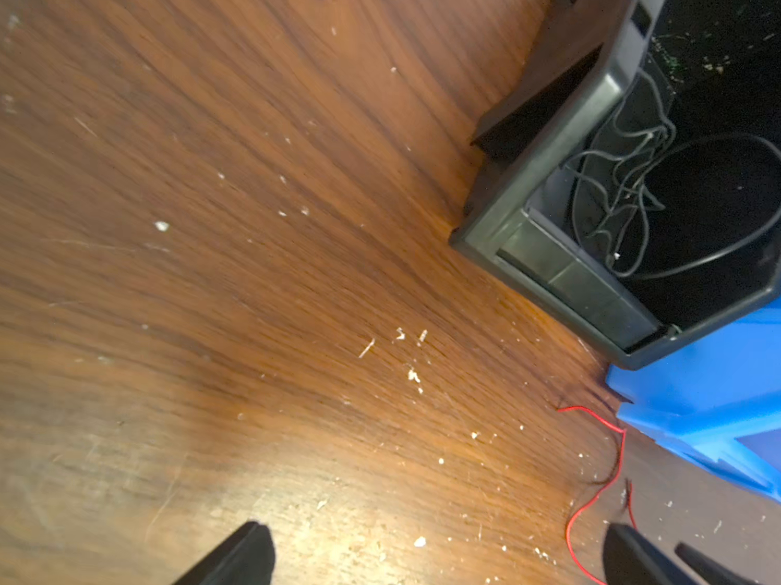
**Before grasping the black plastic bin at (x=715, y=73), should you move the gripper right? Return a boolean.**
True

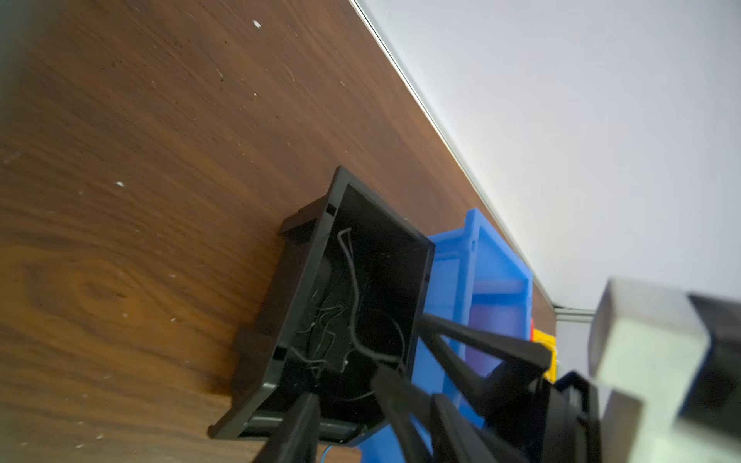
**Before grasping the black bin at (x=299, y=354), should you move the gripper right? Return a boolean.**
False

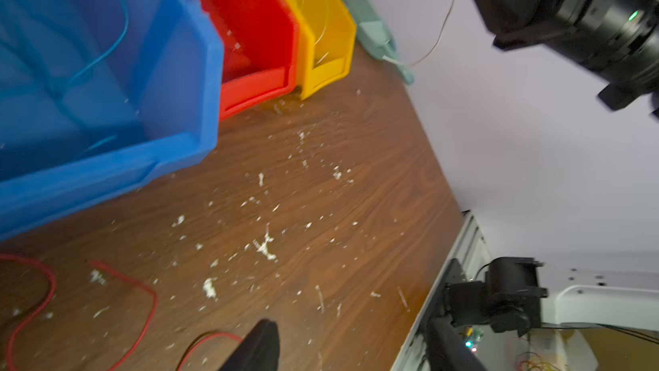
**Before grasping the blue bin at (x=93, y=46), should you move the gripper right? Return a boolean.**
False

